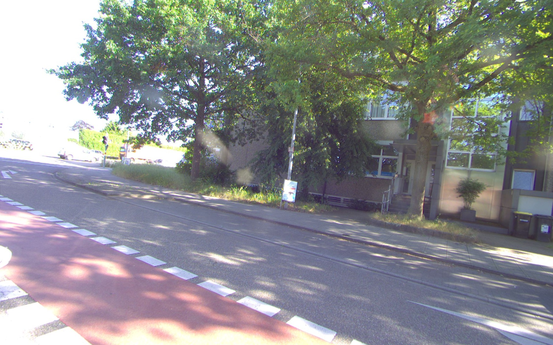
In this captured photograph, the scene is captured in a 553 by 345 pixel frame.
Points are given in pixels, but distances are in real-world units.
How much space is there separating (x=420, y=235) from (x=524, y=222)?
593cm

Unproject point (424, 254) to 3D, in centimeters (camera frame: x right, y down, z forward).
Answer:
(366, 179, 711)

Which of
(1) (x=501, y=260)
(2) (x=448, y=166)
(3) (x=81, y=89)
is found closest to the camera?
(1) (x=501, y=260)

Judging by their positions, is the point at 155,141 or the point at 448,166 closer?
the point at 448,166

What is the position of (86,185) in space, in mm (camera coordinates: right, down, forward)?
(-8648, 222, 12876)

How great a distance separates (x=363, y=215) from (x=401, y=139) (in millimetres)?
7240

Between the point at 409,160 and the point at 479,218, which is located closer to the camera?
the point at 479,218

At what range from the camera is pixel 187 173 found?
65.1ft

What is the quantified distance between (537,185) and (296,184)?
43.7ft

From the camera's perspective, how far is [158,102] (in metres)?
14.4

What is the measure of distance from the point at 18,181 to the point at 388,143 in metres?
19.6

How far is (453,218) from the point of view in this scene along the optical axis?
48.6 feet

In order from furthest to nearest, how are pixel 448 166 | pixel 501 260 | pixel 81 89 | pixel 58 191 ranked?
pixel 448 166, pixel 81 89, pixel 58 191, pixel 501 260

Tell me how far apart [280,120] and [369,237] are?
23.4ft

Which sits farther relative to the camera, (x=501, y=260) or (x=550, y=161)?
(x=550, y=161)

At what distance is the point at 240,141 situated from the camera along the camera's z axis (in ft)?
72.9

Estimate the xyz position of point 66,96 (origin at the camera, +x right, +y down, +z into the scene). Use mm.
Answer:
(-9797, -3739, 13192)

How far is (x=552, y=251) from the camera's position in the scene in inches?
372

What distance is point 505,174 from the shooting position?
1559 cm

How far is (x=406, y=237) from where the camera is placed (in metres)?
8.91

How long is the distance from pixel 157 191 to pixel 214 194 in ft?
8.73

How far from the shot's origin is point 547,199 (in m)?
12.0

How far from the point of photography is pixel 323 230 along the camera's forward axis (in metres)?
8.70
